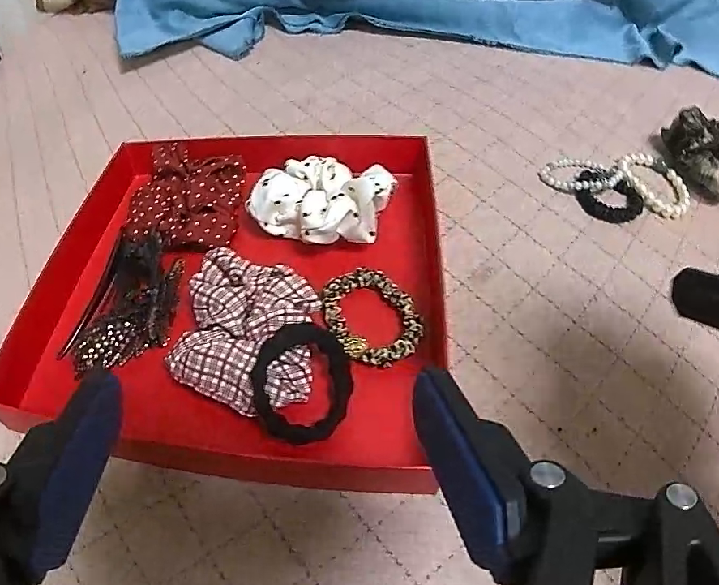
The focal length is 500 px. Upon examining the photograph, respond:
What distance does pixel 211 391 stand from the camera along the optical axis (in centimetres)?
23.1

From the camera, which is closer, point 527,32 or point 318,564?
point 318,564

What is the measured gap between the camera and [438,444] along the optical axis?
0.100 meters

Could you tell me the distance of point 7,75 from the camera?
1.777ft

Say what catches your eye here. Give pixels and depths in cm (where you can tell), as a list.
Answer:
- pink quilted bed [626,417]: 23.6 cm
- black hair tie [304,378]
- red-and-white checked scrunchie [235,325]: 24.3 cm
- leopard-print tie [373,317]
- red tray [417,171]
- black dotted hair clip [130,317]: 24.1 cm

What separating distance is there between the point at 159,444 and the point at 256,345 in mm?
67

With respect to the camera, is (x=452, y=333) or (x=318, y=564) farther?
(x=452, y=333)

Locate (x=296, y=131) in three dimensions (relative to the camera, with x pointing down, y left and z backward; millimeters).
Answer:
(-137, 52, -405)

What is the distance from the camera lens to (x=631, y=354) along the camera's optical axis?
26.2 cm

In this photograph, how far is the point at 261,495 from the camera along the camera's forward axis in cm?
21.7

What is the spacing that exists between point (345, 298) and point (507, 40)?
0.401m

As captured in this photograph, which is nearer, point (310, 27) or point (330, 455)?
point (330, 455)

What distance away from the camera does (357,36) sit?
0.531 m

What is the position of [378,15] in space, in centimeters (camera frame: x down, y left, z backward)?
(-33.1, -3.4, -53.8)

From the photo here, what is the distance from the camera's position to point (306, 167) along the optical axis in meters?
0.317

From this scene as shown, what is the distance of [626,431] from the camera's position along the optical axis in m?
0.231

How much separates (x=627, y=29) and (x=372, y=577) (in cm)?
64.0

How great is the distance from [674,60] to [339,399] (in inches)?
22.92
